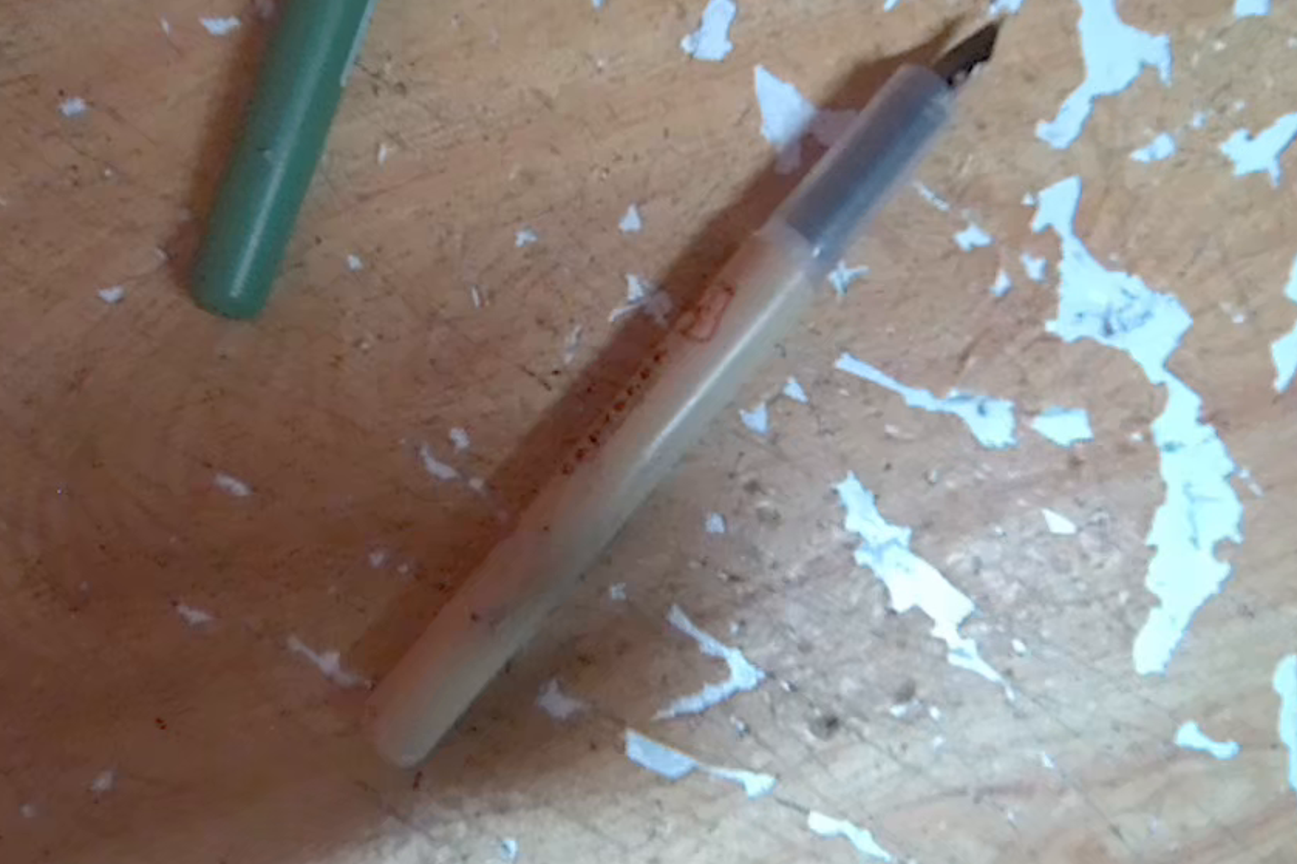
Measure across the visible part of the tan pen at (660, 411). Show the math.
Actual span ~ 12.2 cm
Edges: (380, 755), (970, 31)
Span in pixels = sqrt((970 - 380)**2 + (755 - 31)**2) = 934 px
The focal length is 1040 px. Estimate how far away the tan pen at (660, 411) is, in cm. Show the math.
Depth = focal length * actual span / span in pixels = 1040 * 12.2 / 934 = 13.6 cm
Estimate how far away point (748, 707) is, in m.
0.149
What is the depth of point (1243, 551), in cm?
16.0
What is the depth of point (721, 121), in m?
0.145
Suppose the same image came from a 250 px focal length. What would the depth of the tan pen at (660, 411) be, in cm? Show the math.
Depth = focal length * actual span / span in pixels = 250 * 12.2 / 934 = 3.3 cm
